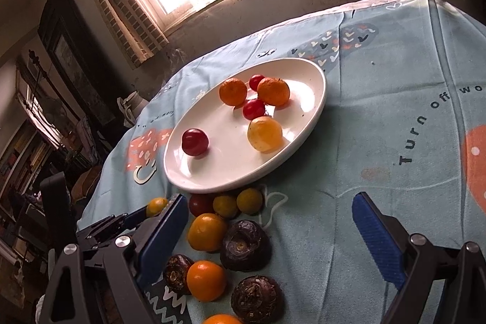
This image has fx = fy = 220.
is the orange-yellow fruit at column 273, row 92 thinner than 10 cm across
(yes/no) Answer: Yes
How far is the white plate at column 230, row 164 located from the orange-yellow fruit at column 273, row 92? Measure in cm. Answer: I'd say 10.8 cm.
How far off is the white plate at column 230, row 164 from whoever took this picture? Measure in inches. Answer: About 10.4 in from the camera.
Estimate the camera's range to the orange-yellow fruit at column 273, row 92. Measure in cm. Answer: Estimated at 28.1 cm.
